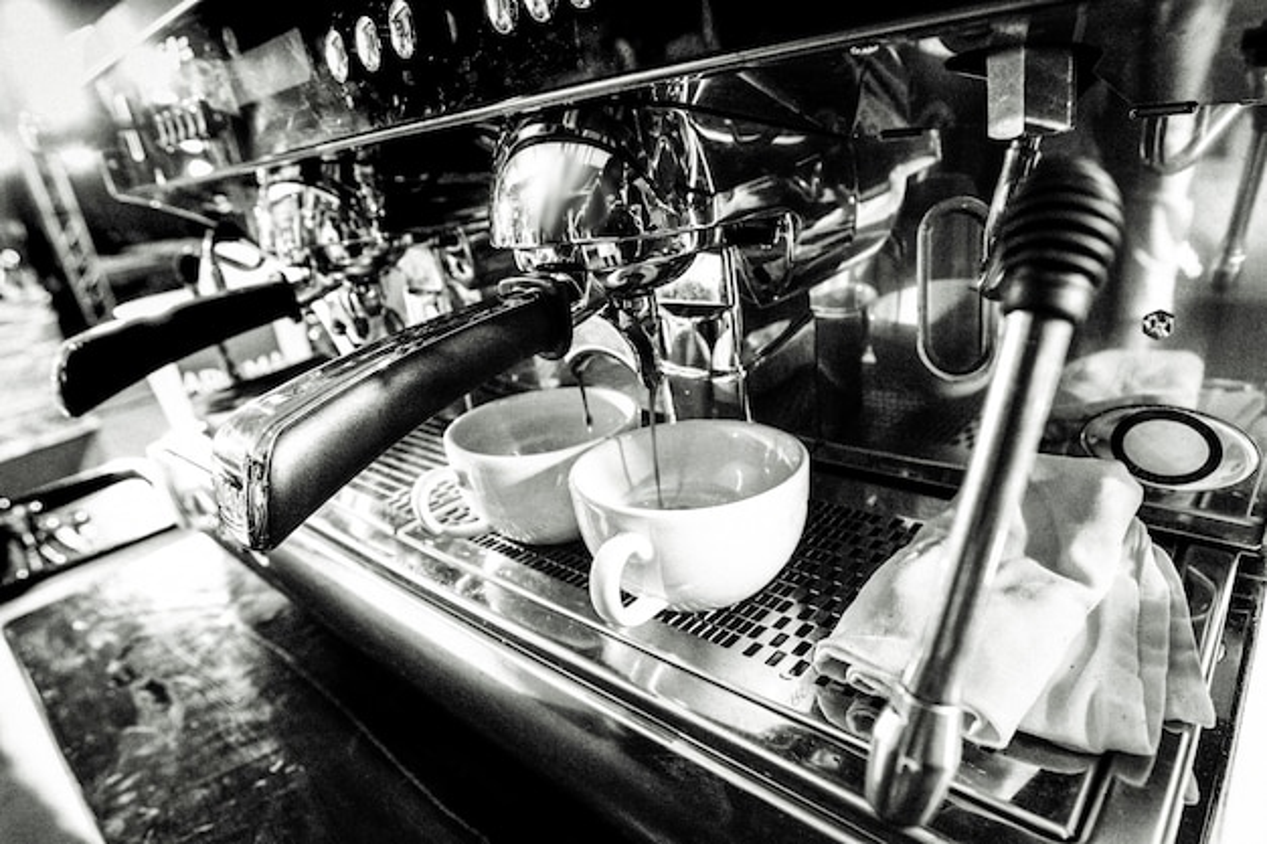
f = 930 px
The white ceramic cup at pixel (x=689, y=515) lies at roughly 38.5 cm from the camera.
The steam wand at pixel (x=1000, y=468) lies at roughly 25.2 cm from the camera.
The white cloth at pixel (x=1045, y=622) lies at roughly 35.0 cm from the camera.
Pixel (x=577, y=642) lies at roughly 43.4 cm from the camera.
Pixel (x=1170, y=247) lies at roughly 44.4 cm from the camera.
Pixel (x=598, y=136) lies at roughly 37.0 cm from the camera.
